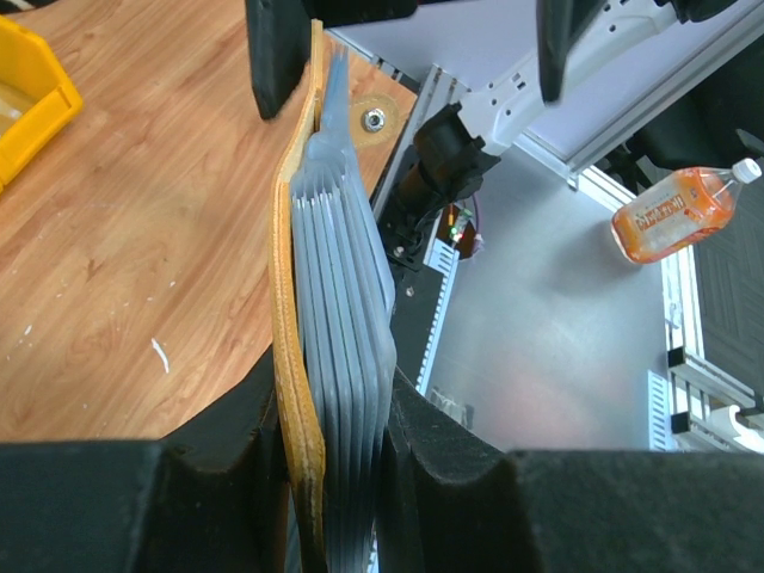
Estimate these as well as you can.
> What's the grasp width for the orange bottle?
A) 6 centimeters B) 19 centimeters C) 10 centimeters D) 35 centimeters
C)
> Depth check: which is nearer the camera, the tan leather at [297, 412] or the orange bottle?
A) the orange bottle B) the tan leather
B)
